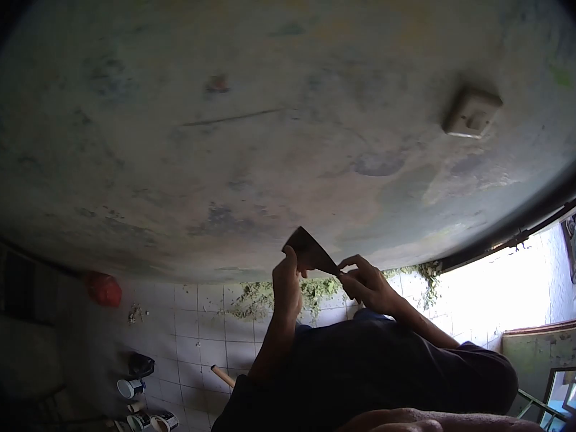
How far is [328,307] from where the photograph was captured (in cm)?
141.8

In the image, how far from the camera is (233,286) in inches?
59.14

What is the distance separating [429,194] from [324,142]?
0.298 metres

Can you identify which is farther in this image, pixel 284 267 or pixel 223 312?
pixel 223 312

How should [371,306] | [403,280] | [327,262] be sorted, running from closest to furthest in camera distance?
1. [371,306]
2. [327,262]
3. [403,280]

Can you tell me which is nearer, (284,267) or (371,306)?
(371,306)

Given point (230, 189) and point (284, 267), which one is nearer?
point (230, 189)

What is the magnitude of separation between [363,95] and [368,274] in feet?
0.987

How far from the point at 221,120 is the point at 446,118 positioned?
0.920 ft

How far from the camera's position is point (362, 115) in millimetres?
227

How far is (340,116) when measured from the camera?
22.8 centimetres

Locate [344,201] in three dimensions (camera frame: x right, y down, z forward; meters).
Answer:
(0.113, -0.029, 0.433)

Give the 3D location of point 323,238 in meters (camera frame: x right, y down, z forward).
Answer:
(0.107, 0.068, 0.665)

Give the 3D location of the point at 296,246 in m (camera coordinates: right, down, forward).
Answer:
(0.017, 0.058, 0.421)

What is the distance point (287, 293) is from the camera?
40.0cm

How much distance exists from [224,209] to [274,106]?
0.268 m

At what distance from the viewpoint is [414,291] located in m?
1.378

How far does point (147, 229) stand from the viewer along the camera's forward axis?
520 millimetres

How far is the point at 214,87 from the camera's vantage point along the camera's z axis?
0.182 metres

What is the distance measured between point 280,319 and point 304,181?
0.860ft

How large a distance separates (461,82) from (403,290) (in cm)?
155.8

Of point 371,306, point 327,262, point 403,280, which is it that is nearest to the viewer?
point 371,306

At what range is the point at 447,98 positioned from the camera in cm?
18.3
